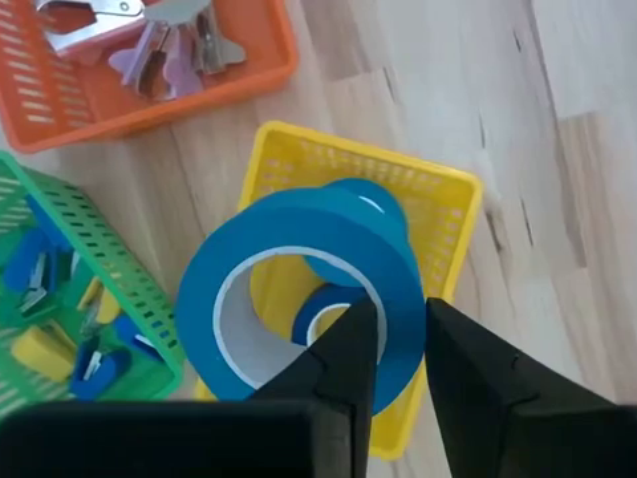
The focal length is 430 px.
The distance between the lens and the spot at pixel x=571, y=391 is 2 inches.
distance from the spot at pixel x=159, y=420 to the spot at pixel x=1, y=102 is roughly 10 inches
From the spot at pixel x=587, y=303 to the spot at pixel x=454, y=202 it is 5 inches.
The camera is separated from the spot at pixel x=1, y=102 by 9 inches.
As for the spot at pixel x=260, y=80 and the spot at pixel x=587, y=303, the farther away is the spot at pixel x=587, y=303.
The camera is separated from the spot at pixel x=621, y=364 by 10 inches.
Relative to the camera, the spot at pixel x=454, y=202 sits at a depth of 9 inches.
